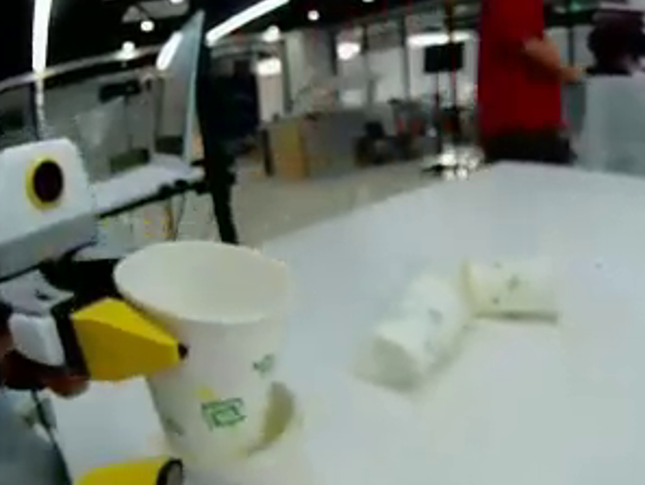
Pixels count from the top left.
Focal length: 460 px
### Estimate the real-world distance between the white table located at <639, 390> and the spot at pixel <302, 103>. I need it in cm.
595.5

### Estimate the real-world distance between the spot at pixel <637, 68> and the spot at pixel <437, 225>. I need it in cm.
263.1

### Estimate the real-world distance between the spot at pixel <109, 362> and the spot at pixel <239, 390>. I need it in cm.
5.2

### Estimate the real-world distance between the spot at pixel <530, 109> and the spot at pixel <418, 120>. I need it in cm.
430.3

